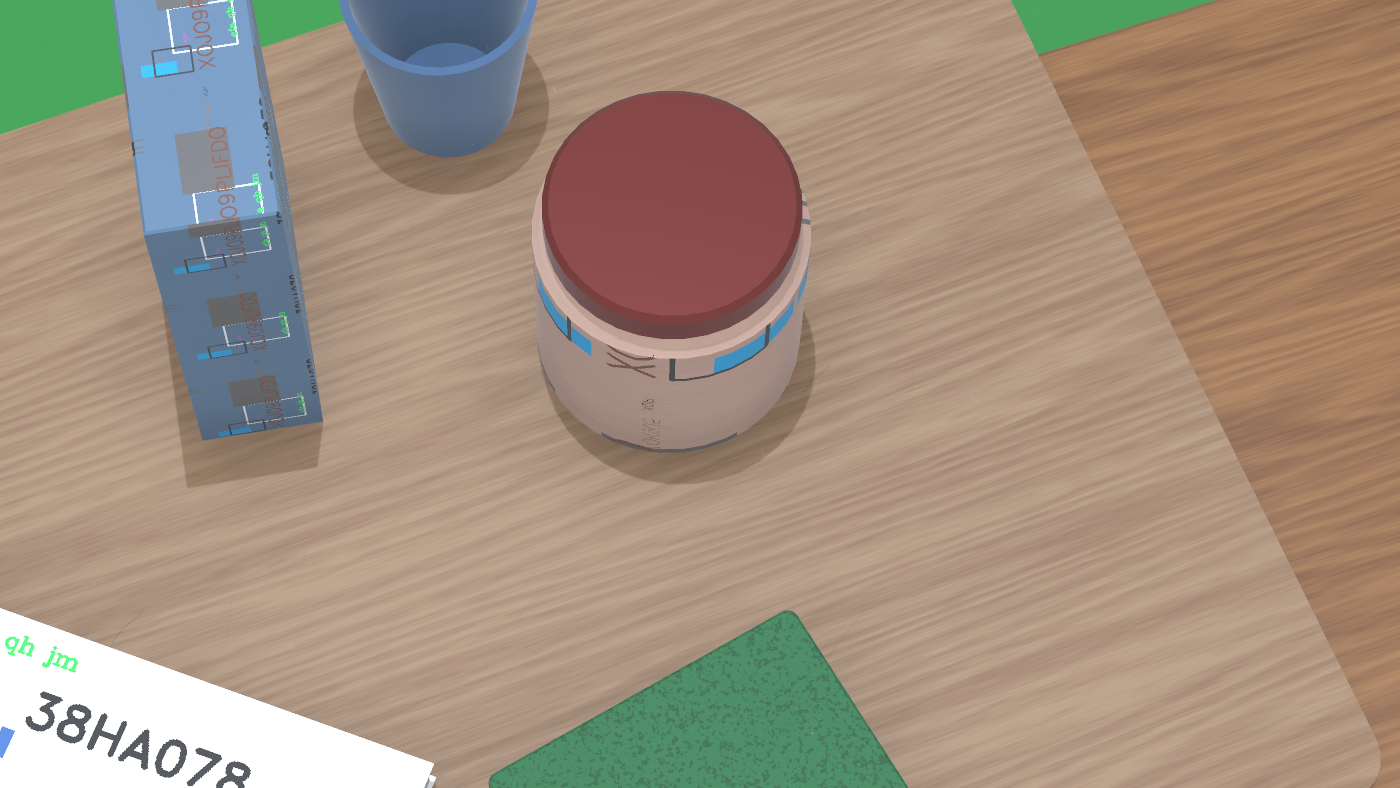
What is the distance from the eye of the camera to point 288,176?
1.192 metres

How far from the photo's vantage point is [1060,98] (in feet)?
3.977

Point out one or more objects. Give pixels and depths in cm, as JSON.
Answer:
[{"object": "cup", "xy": [450, 94], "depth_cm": 114.0}]

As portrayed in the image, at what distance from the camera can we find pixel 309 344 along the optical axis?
113.1cm

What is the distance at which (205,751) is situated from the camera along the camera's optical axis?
109.4 centimetres

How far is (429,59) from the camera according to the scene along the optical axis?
120.7 cm

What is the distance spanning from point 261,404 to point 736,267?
173 millimetres

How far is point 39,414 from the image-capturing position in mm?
1155

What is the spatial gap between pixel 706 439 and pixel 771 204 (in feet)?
0.328

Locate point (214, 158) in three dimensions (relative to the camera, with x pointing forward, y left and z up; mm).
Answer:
(1020, 143, 69)

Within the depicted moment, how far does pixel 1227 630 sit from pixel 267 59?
384 mm

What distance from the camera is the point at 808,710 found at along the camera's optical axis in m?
1.080

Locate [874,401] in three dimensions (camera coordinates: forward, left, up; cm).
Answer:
(116.3, -5.8, -0.3)

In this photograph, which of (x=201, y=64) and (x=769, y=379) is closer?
(x=201, y=64)

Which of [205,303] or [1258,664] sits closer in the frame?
[205,303]

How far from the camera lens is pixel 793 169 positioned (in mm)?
1084

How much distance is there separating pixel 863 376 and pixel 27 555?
11.13 inches
